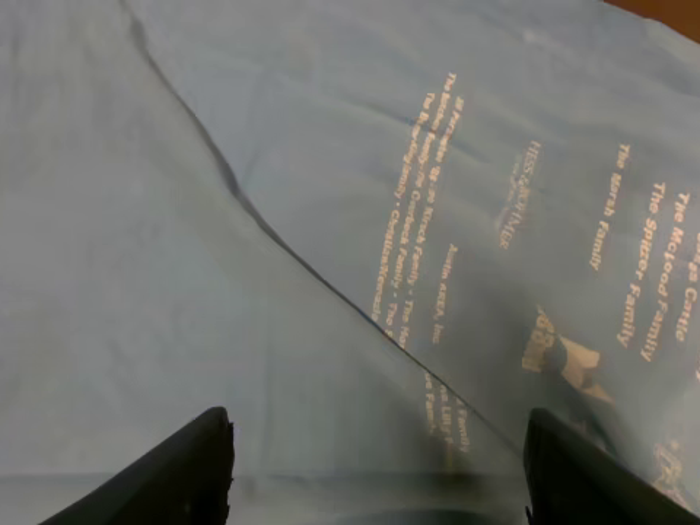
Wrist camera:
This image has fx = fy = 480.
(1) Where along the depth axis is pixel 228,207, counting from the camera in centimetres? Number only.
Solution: 23.7
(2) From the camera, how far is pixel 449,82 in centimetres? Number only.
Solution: 26.6
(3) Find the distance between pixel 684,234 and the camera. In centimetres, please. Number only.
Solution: 28.4
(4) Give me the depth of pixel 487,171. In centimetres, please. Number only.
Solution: 26.5
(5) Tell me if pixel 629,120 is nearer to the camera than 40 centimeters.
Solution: Yes
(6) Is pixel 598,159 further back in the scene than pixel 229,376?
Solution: Yes
